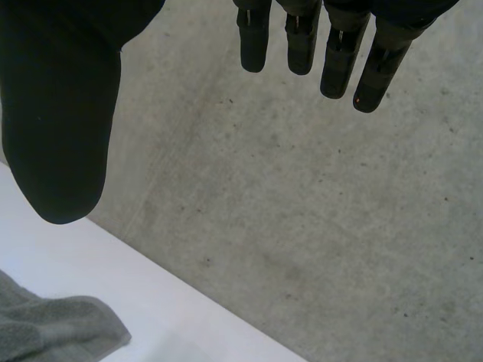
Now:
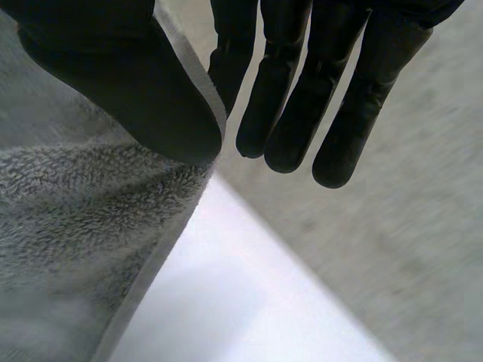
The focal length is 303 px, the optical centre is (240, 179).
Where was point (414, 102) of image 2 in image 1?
[264, 144]
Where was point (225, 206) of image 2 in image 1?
[124, 265]
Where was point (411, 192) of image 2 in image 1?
[278, 214]
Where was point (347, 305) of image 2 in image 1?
[253, 322]
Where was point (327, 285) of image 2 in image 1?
[233, 310]
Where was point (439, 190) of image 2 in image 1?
[297, 208]
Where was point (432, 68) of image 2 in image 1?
[270, 117]
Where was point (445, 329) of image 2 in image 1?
[326, 315]
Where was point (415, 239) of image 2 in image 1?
[290, 251]
